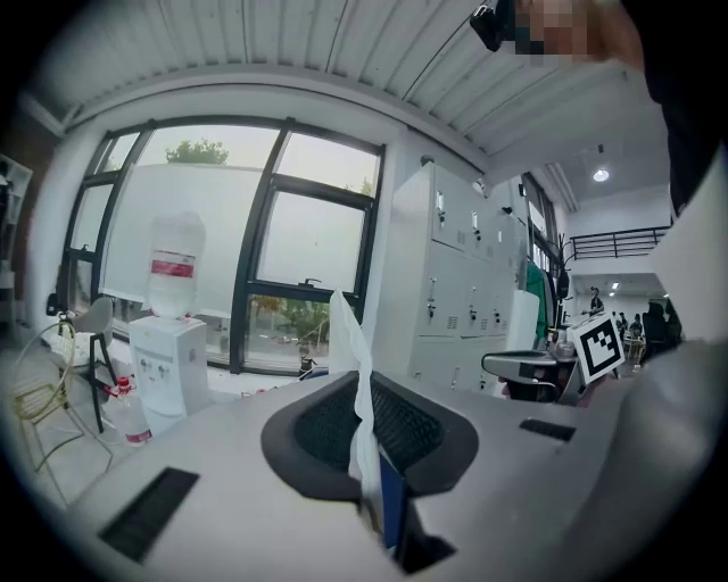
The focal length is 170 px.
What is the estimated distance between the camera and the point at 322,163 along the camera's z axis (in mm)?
1400

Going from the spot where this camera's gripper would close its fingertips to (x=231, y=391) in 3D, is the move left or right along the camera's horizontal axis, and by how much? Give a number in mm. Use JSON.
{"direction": "left", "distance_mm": 889}

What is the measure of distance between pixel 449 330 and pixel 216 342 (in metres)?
1.73

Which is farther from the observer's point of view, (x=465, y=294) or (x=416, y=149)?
(x=416, y=149)

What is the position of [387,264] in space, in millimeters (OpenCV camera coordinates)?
(170, -163, 1153)

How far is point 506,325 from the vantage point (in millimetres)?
1073

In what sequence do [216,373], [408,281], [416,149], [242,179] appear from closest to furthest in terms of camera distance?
1. [408,281]
2. [216,373]
3. [242,179]
4. [416,149]

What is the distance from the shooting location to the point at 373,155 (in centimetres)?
155.7

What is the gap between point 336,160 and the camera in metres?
1.44

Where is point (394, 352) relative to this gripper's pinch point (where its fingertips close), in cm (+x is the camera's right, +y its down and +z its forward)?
(16.6, 30.2, 79.2)

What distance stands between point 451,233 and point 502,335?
34.97 inches

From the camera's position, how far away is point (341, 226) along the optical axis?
1.45 metres

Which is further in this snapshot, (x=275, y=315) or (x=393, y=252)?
(x=275, y=315)

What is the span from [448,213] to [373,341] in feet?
3.07

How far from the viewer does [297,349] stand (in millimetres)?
1391

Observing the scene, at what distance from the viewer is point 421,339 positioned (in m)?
0.79

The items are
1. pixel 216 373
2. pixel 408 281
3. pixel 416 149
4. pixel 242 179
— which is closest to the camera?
pixel 408 281

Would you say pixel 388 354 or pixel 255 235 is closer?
pixel 388 354

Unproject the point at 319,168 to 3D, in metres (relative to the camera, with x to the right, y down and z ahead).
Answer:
(-0.401, -1.113, 1.391)

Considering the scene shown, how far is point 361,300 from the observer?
1.47m

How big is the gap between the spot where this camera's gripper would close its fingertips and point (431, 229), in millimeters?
845

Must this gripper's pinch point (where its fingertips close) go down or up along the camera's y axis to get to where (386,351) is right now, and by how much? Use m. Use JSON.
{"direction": "down", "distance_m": 0.327}

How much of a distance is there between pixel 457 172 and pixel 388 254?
4.706ft

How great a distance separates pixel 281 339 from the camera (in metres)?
1.34

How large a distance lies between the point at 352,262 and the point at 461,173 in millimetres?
1616

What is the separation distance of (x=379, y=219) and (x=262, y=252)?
101.8 cm

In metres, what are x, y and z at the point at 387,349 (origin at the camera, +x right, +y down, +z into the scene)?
(0.147, 0.362, 0.976)
